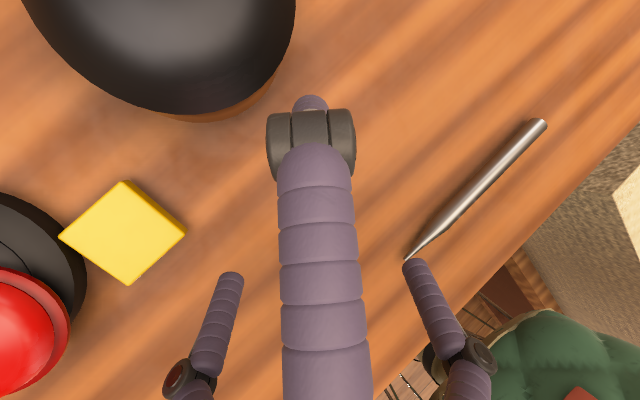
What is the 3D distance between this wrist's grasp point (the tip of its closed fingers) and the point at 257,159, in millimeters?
87

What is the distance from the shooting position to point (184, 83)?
113 millimetres

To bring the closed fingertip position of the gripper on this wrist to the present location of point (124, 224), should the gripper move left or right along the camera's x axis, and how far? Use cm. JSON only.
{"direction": "left", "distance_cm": 12.2}

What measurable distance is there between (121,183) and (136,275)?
0.198 feet

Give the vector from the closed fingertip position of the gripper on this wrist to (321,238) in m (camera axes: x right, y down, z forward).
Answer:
(0.000, -0.009, -0.092)

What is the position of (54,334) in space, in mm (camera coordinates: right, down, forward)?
(-150, 76, 150)

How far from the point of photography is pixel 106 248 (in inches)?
6.53

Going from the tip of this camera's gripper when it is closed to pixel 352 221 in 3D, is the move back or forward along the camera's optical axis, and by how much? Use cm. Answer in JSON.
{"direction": "back", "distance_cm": 8.7}

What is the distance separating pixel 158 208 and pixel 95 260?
0.05m

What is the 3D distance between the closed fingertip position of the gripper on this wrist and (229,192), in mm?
90

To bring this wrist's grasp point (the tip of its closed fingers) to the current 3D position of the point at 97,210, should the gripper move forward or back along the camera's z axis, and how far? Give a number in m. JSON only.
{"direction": "forward", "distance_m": 0.029}

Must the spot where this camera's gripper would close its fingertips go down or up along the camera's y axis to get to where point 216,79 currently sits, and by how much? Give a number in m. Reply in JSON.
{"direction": "up", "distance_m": 0.068}

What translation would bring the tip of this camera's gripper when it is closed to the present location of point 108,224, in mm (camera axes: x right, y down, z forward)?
(-130, 0, 32)

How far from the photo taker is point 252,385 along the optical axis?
0.23m

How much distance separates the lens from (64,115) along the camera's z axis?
15.7cm

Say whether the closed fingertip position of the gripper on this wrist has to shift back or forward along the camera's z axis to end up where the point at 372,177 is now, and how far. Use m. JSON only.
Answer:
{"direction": "forward", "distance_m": 0.086}

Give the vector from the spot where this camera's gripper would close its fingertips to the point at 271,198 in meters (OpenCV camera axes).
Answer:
(-0.036, -0.016, 0.067)

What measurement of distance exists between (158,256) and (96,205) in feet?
0.15

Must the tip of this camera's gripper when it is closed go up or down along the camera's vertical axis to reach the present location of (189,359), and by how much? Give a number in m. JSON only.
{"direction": "down", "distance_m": 0.049}

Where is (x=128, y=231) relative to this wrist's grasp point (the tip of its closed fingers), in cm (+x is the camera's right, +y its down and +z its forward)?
(-12.0, 0.5, 3.5)
